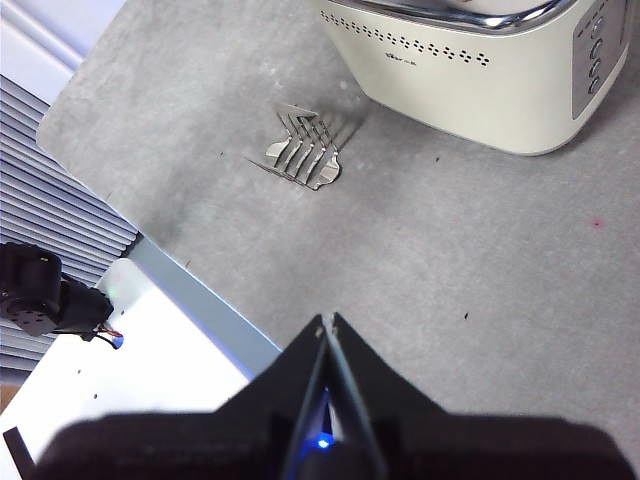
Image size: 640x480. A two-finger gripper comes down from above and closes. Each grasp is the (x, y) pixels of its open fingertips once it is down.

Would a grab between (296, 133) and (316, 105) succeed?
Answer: Yes

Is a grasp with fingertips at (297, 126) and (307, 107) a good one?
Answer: Yes

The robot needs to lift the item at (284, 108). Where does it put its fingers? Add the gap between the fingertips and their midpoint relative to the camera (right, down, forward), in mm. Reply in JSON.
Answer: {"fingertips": [[291, 129], [308, 109]], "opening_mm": 32, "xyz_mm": [-35, -147, 554]}

